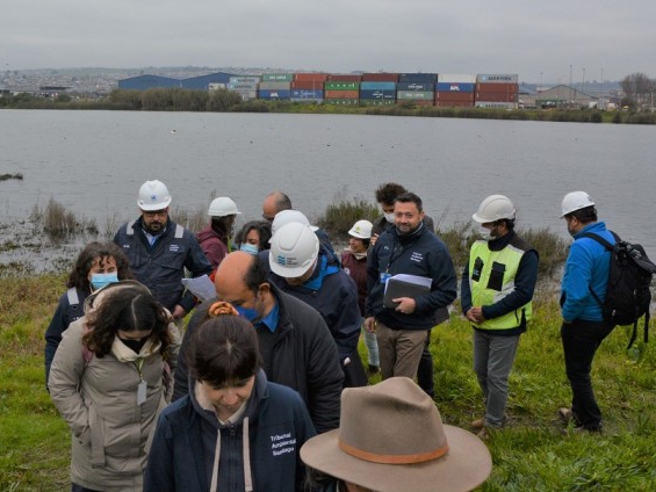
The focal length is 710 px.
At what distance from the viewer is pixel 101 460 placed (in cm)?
357

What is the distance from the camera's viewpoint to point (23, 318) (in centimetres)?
1019

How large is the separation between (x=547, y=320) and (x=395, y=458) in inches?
340

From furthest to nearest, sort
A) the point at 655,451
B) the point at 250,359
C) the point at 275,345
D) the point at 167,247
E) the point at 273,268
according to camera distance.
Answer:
the point at 167,247, the point at 655,451, the point at 273,268, the point at 275,345, the point at 250,359

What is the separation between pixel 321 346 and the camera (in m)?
3.25

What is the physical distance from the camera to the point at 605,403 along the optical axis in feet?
21.9

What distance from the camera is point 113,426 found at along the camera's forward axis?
358 centimetres

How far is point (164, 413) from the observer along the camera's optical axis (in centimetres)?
252

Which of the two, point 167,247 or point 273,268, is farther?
point 167,247

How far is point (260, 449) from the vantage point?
2.55 meters

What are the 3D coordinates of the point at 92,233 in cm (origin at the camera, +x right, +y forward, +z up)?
(-729, 2197, 38)

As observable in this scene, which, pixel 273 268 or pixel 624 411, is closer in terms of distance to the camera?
pixel 273 268

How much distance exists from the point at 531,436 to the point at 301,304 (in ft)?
10.5

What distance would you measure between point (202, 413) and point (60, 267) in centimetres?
1592

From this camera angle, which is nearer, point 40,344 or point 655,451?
point 655,451

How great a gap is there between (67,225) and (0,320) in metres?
12.5

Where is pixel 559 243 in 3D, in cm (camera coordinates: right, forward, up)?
(648, 1978, 8)

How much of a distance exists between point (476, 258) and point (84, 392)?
11.0 ft

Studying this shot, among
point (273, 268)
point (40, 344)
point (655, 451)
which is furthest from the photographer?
point (40, 344)

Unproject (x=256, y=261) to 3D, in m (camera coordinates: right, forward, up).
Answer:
(-0.33, 3.22, -0.07)

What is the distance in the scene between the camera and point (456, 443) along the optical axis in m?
2.12

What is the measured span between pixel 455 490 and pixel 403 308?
362 cm

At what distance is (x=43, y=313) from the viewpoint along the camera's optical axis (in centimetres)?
1050
